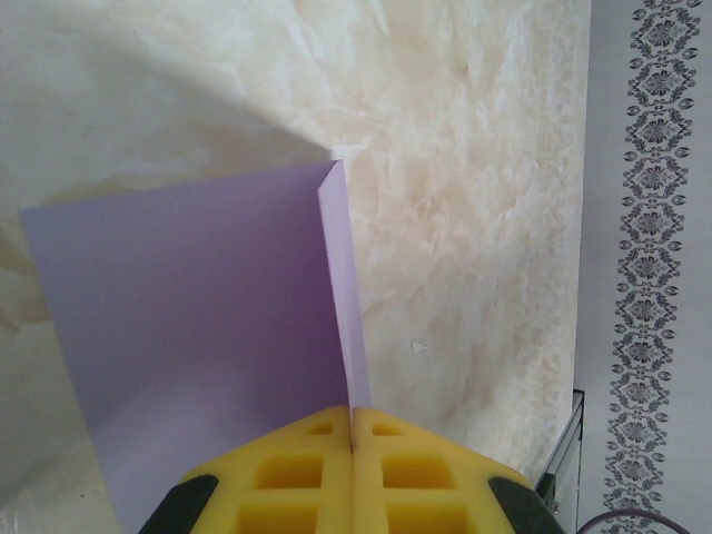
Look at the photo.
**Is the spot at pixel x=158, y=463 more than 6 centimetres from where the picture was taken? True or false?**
true

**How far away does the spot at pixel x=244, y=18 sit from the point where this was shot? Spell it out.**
twelve centimetres

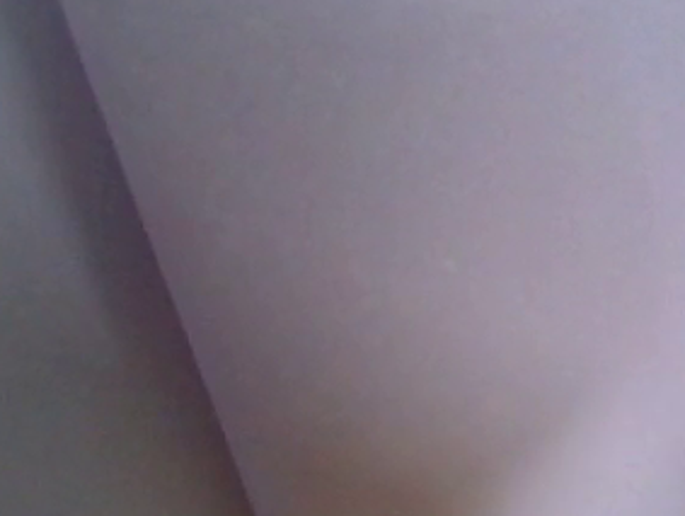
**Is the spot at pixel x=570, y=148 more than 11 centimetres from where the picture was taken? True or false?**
false

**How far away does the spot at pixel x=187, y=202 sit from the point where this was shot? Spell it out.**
seven centimetres

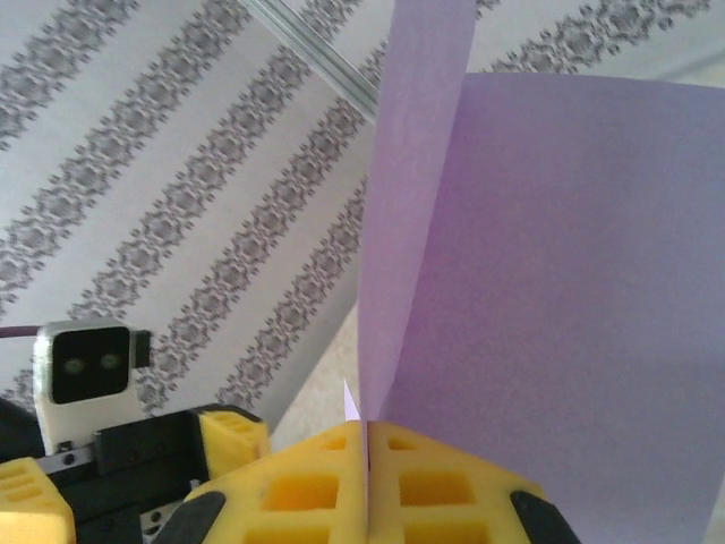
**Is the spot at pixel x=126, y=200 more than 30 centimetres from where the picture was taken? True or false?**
true

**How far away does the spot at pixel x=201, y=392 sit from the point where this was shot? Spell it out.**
seventy-six centimetres

